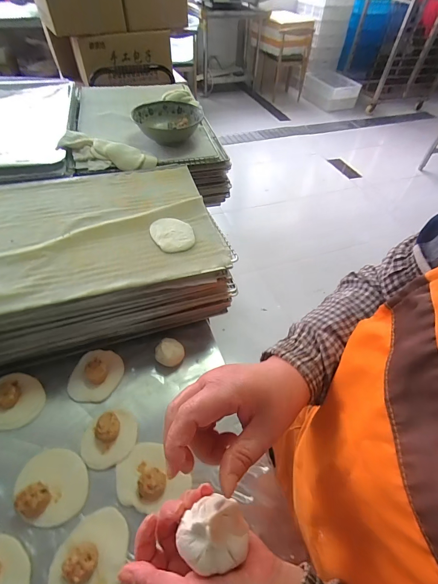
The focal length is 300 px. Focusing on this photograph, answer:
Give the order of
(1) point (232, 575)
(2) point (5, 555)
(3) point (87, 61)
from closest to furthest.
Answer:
(1) point (232, 575) < (2) point (5, 555) < (3) point (87, 61)

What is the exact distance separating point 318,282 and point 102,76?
1679mm

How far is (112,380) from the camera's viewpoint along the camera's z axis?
55.5 centimetres

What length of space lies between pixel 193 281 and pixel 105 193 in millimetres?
332

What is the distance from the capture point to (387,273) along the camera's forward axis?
32.1 cm

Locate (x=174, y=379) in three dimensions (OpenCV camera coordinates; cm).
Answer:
(-8.5, 16.7, 56.8)

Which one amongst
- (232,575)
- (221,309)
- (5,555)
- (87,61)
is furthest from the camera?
(87,61)

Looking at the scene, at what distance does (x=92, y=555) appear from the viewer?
38.4cm

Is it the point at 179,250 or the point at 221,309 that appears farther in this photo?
the point at 221,309

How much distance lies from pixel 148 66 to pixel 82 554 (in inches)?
83.47

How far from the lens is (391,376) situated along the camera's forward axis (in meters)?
0.195

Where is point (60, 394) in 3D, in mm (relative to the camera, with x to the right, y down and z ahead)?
(-285, 184, 540)

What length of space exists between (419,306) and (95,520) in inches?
19.52

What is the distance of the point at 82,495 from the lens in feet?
1.457

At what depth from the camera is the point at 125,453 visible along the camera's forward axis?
1.578 feet

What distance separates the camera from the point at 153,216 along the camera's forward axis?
2.042ft

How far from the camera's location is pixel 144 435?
0.503 m

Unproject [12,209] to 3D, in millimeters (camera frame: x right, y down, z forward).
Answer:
(-434, -174, 630)

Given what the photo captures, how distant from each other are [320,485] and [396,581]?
85mm

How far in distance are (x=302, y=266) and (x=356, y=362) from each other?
5.048ft

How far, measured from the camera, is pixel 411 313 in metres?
0.204

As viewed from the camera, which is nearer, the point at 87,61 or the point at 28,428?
the point at 28,428
